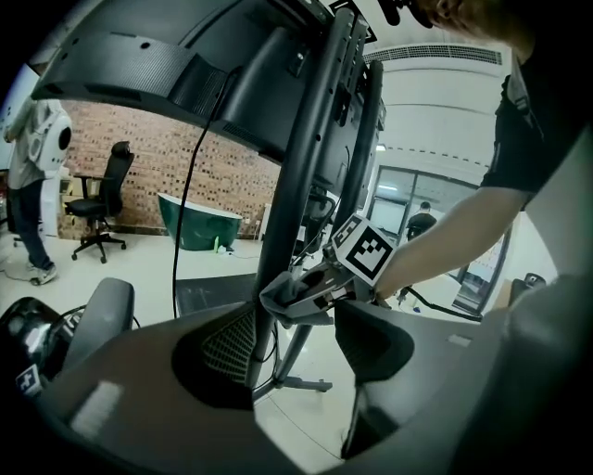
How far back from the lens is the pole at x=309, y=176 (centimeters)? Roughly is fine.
19cm.
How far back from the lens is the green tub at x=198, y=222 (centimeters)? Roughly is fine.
160cm.
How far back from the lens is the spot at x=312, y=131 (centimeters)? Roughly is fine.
17cm.
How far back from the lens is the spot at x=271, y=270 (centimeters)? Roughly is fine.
21cm.
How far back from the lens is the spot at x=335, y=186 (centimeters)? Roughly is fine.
43cm.
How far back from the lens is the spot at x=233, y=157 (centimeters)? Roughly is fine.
215cm.
